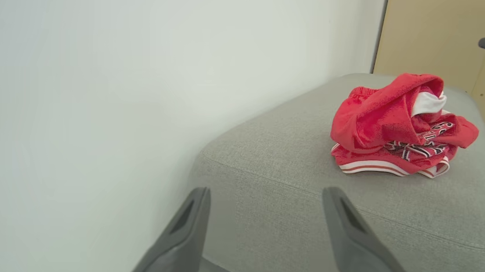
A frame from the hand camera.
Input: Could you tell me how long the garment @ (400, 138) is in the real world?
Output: 0.208 m.
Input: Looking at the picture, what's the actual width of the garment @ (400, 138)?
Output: 0.144 m.
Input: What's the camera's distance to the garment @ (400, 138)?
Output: 0.375 m.
